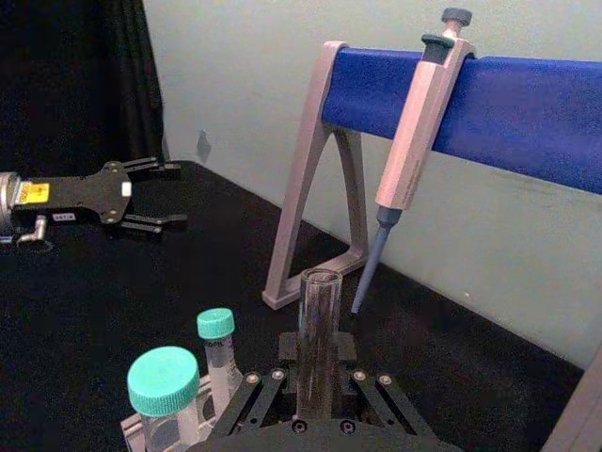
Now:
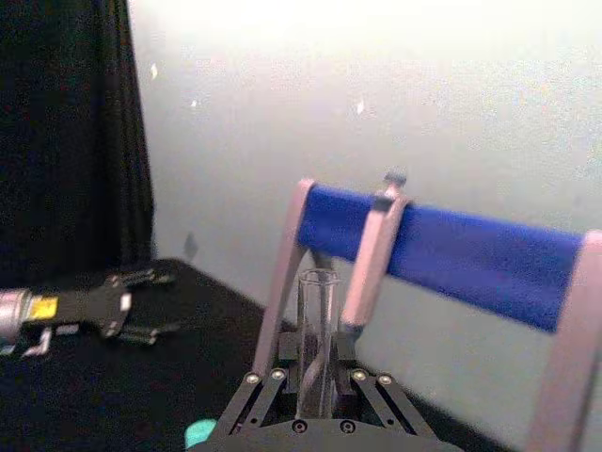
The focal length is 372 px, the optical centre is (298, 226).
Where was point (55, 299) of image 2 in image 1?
[47, 184]
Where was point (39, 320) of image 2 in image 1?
[31, 205]
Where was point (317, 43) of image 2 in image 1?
out of view
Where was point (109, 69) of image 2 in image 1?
out of view
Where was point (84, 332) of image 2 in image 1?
[82, 220]
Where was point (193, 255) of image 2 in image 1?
[206, 157]
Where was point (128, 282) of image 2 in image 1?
[129, 168]
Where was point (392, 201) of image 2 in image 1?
[451, 44]
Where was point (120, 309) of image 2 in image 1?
[121, 195]
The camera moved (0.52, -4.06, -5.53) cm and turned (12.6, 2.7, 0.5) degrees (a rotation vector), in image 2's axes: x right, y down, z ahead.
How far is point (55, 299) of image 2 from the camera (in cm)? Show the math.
In image 1: (47, 184)
Lens distortion: small
With the camera's turn undone = (47, 184) rotated by (-12.6, -2.7, -0.5) degrees = (21, 268)
Disparity in x = 21 − 55 = -34 px
Pixels from centre = 21 − 298 = -277 px
Depth = (focal length × move right − pixels from centre × move ahead) / disparity = (372 × 0.52 − (-277) × (-5.53)) / (-34) = (193.44 − 1531.81) / (-34) = -1338.37 / (-34) = 39.4 cm
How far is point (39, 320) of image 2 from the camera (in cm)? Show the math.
In image 1: (31, 205)
Lens distortion: small
With the camera's turn undone = (31, 205) rotated by (-12.6, -2.7, -0.5) degrees = (0, 291)
Disparity in x = 0 − 39 = -39 px
Pixels from centre = 0 − 298 = -298 px
Depth = (focal length × move right − pixels from centre × move ahead) / disparity = (372 × 0.52 − (-298) × (-5.53)) / (-39) = (193.44 − 1647.94) / (-39) = -1454.5 / (-39) = 37.3 cm
